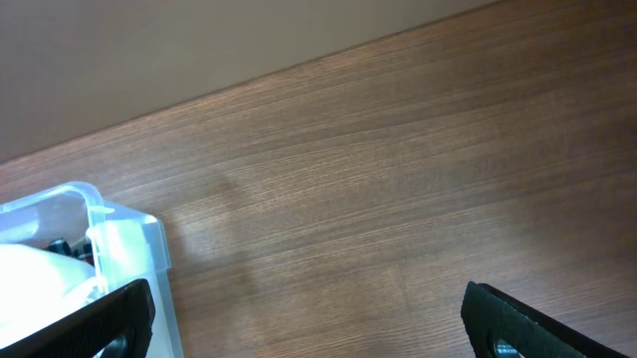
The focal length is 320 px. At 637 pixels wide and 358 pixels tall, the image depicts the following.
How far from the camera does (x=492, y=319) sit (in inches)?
3.19

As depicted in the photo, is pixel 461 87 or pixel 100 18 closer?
pixel 100 18

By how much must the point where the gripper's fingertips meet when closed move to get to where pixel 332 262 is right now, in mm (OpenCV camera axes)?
(21, 66, 293)

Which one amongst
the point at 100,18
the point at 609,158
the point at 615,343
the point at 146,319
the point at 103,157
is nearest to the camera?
the point at 146,319

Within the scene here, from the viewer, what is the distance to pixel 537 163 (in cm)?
38.8

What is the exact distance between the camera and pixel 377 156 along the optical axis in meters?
0.409

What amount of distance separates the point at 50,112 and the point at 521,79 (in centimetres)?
58.9

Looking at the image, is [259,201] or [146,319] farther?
[259,201]

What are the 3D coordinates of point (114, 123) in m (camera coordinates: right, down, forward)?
(-0.282, -0.076, 0.451)

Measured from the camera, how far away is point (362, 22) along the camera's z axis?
39.8cm

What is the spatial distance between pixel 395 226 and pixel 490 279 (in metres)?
0.121

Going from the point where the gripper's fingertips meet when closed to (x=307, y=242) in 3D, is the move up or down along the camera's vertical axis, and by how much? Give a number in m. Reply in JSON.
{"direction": "down", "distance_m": 0.044}

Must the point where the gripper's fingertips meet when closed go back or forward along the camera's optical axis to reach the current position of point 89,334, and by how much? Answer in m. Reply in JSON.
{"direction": "back", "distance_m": 0.028}

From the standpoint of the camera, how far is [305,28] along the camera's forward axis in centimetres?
37.7

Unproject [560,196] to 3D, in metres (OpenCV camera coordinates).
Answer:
(0.290, 0.022, 0.377)

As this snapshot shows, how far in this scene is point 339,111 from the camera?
42.6 centimetres

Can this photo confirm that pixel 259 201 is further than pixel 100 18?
Yes

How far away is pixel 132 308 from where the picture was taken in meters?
0.083

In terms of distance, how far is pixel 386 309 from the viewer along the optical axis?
37.1cm

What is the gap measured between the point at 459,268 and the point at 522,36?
31.5 centimetres

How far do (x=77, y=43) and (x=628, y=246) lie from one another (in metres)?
0.614

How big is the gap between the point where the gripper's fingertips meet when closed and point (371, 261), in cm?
30.3

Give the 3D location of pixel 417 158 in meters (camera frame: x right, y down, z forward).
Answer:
(0.127, -0.024, 0.403)

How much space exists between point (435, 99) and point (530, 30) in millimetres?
161

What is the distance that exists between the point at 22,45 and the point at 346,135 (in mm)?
337

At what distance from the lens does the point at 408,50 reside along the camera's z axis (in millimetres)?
435

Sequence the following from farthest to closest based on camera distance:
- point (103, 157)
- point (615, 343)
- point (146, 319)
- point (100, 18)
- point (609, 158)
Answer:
point (103, 157) → point (609, 158) → point (615, 343) → point (100, 18) → point (146, 319)
